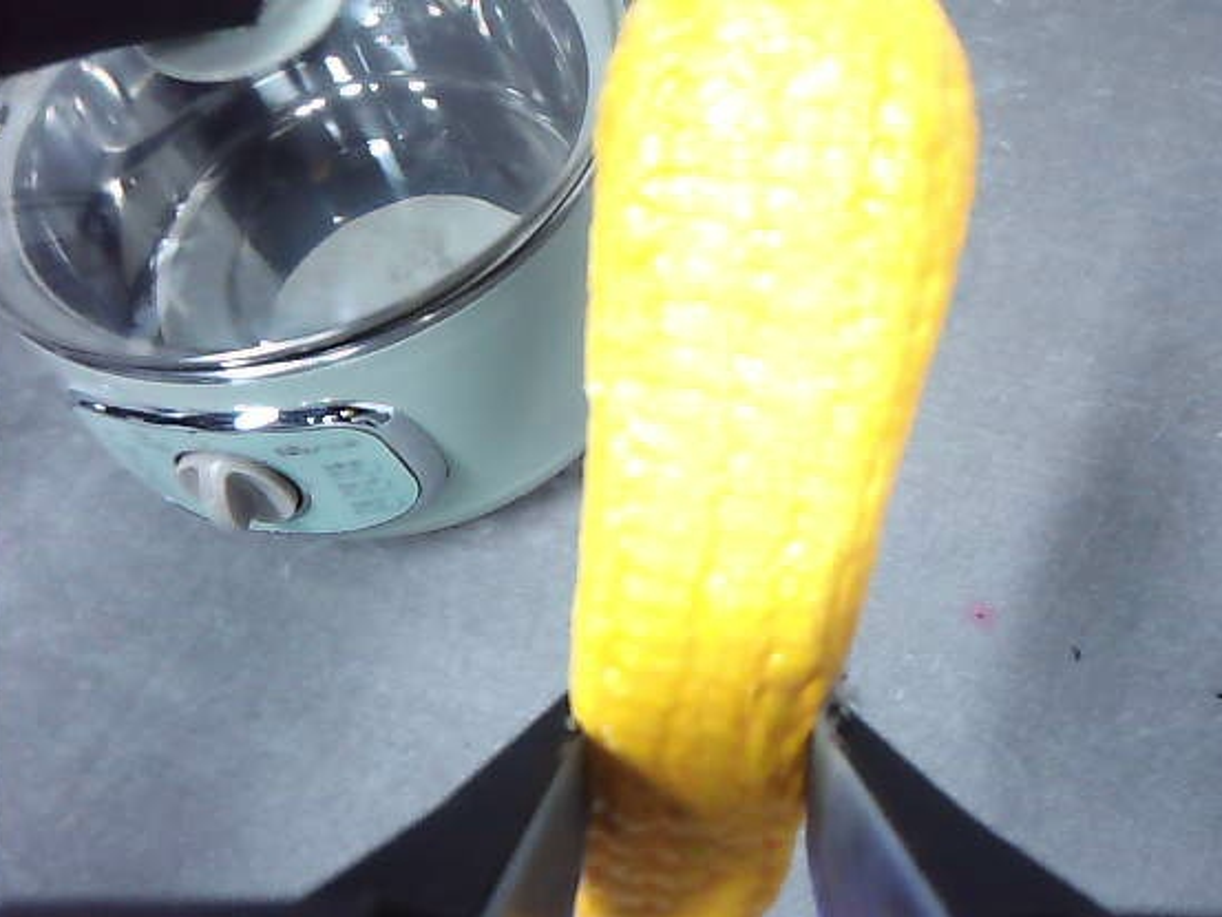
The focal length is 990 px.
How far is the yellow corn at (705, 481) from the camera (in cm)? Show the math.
True size ≈ 3.3 cm
Edges: (586, 473), (888, 494)
Size in the image = √((888 − 586)² + (494 − 473)²) = 303 px
Depth = focal length × true size ÷ size in the image = 990 × 3.3 ÷ 303 = 10.8 cm
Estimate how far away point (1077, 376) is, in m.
0.423
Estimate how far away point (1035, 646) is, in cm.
37.6
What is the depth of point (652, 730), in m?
0.118
